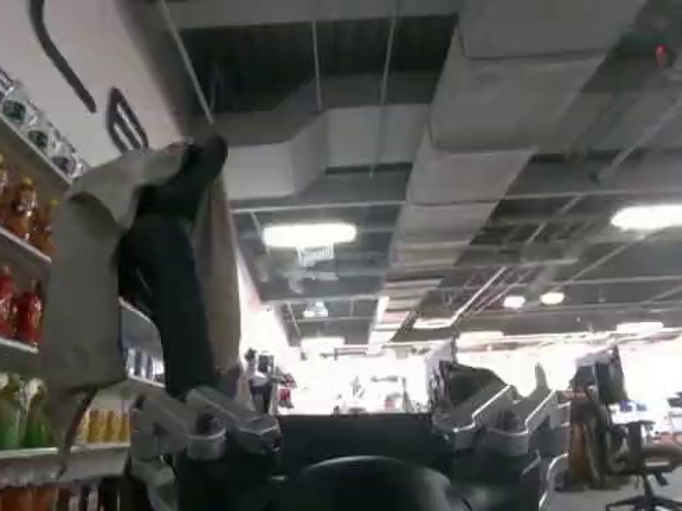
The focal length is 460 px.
Input: What's the difference between how far the surface at (43, 447) is and how far the beige garment at (96, 292) is from the camera? Tell me briefly.
Output: 62.6 centimetres more distance.
Input: Give me the range from the camera to the surface at (89, 342). Tell me briefly.
Output: Maybe 37.7 centimetres.
Input: Using depth, how far is the surface at (71, 275) from the beige garment at (96, 292)? Tell me briefly.
Output: Around 2.5 centimetres.
Input: Which is closer to the camera if you compare the surface at (17, 270) and the surface at (156, 233)? Answer in a sentence.
Output: It looks like the surface at (156, 233) is nearer.
Input: Looking at this photo, what's the depth of the surface at (42, 140)? Tell me briefly.
Output: Close to 100.5 centimetres.
